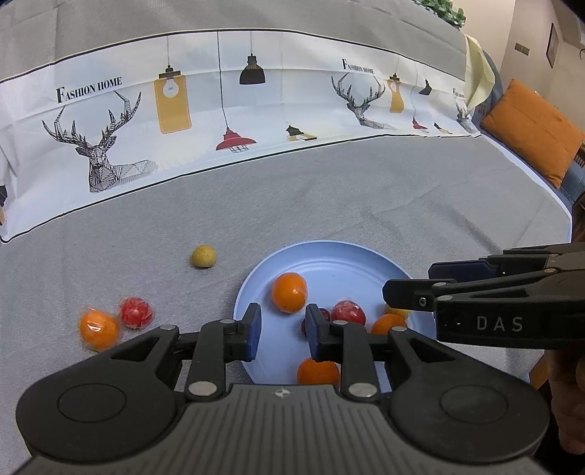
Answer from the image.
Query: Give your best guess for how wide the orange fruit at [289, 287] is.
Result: About 3.4 cm.
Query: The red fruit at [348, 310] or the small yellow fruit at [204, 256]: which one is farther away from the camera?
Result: That would be the small yellow fruit.
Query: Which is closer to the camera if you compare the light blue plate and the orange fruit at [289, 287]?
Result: The orange fruit is closer to the camera.
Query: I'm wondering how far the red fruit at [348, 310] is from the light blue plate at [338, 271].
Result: They're about 6.8 cm apart.
